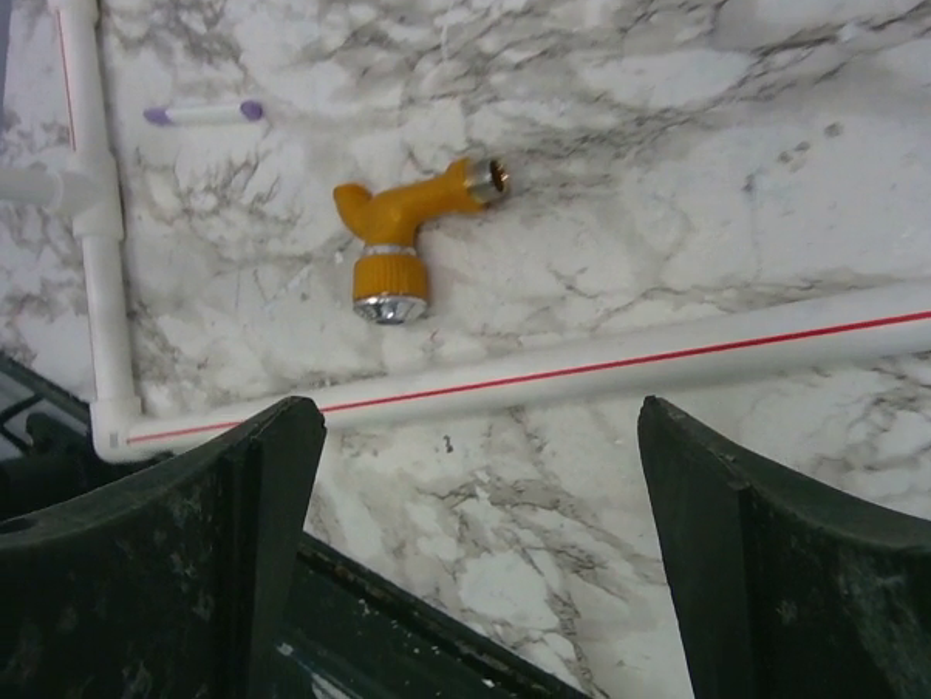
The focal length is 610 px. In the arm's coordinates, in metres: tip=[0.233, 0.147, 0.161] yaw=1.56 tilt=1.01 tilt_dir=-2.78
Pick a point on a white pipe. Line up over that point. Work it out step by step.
White pipe: at (925, 314)
Where the gripper would land: (651, 386)
Offset right in the picture ~ 0.103 m
Offset up in the picture ~ 0.026 m
Picture right, in the arm's axes = (cos(yaw), sin(yaw)) = (cos(1.56), sin(1.56)) = (0.011, 1.000)
Picture up, in the arm's axes = (-sin(yaw), cos(yaw)) = (-1.000, 0.011)
Move = offset right * picture right + offset up * picture up = 0.103 * (0.011, 1.000) + 0.026 * (-1.000, 0.011) = (-0.025, 0.103) m
New position = tip + move = (0.233, 0.147) + (-0.025, 0.103) = (0.208, 0.250) m
Distance to move = sqrt((-0.025)**2 + 0.103**2) = 0.106 m
Lined up to begin with (within 0.02 m)? 0.106 >= 0.02, so no
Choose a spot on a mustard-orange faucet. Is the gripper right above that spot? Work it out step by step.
Mustard-orange faucet: at (390, 271)
Where the gripper would land: (651, 386)
Offset right in the picture ~ -0.121 m
Offset up in the picture ~ 0.059 m
Picture right, in the arm's axes = (cos(yaw), sin(yaw)) = (cos(1.56), sin(1.56)) = (0.011, 1.000)
Picture up, in the arm's axes = (-sin(yaw), cos(yaw)) = (-1.000, 0.011)
Move = offset right * picture right + offset up * picture up = -0.121 * (0.011, 1.000) + 0.059 * (-1.000, 0.011) = (-0.060, -0.120) m
New position = tip + move = (0.233, 0.147) + (-0.060, -0.120) = (0.173, 0.027) m
Distance to move = sqrt((-0.060)**2 + (-0.120)**2) = 0.134 m
Lined up (within 0.02 m)? 0.134 >= 0.02, so no
